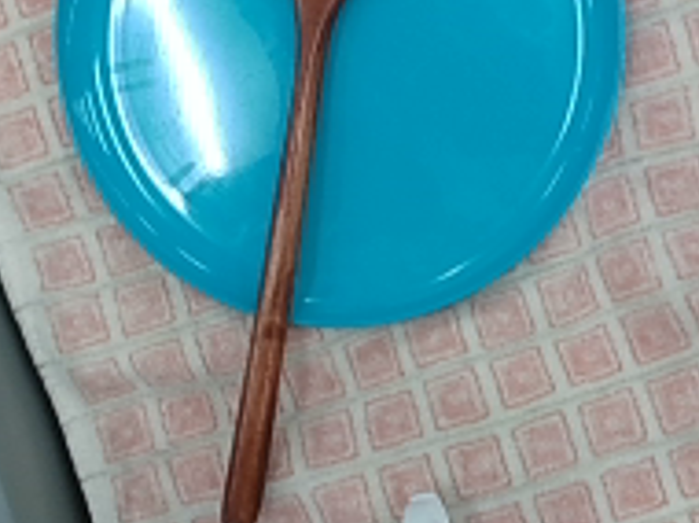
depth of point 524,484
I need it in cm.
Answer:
around 35.3cm
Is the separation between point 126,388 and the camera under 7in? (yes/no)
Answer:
no
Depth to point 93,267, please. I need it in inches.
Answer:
around 14.8in
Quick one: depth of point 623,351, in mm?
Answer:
around 357mm
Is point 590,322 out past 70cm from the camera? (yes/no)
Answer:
no
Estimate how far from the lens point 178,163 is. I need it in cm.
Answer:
around 36.2cm
